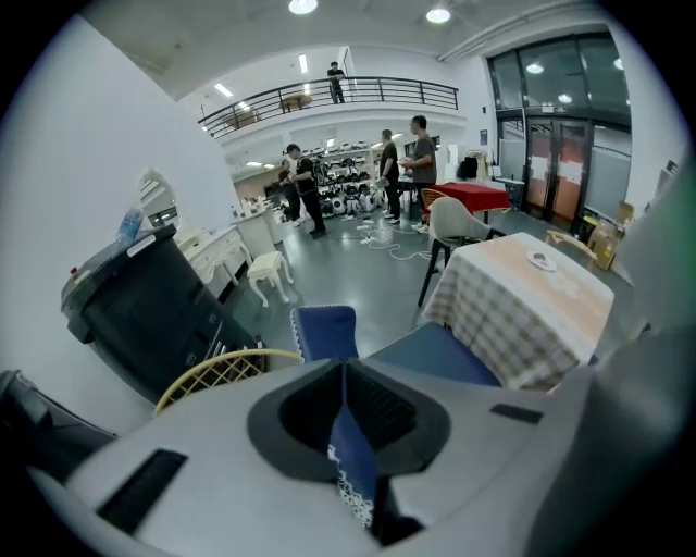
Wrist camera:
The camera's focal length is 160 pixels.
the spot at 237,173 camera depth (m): 3.69
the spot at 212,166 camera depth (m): 1.68
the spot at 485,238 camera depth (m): 0.88
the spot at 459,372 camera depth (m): 0.44
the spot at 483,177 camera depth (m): 3.23
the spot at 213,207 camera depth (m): 1.69
